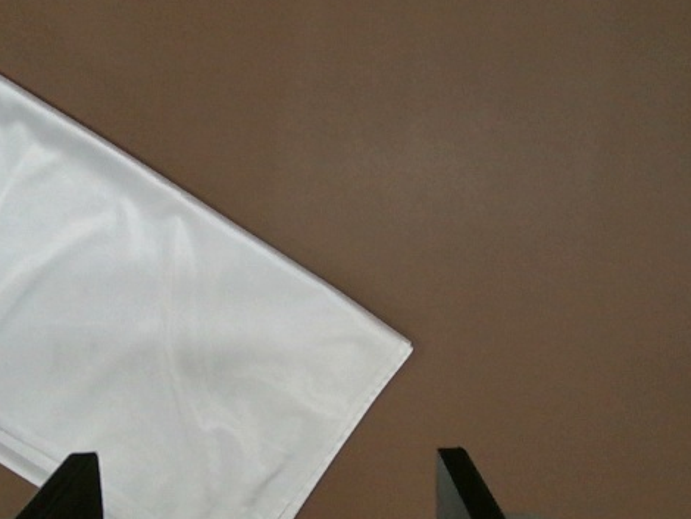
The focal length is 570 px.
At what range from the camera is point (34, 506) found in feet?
0.382

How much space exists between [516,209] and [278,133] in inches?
10.23

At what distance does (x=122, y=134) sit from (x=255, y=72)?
0.153 meters

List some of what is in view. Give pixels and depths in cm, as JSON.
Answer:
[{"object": "white cloth", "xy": [56, 294], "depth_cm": 58.6}]

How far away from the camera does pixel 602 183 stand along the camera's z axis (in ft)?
1.978

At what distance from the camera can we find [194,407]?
0.599 meters

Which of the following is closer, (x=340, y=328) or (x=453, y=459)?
(x=453, y=459)

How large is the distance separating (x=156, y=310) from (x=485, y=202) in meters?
0.363

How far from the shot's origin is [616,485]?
0.626 metres

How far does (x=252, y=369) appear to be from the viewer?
0.599 meters

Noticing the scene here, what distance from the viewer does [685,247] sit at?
0.611 m

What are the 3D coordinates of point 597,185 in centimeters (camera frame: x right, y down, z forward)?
(26.0, -7.6, 60.3)

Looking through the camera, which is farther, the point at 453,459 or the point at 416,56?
the point at 416,56

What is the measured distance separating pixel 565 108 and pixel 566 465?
0.376 meters

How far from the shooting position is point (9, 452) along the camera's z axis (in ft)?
1.942

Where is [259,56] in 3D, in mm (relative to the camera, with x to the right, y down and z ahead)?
(-90, -210, 581)

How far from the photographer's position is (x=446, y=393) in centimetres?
61.3
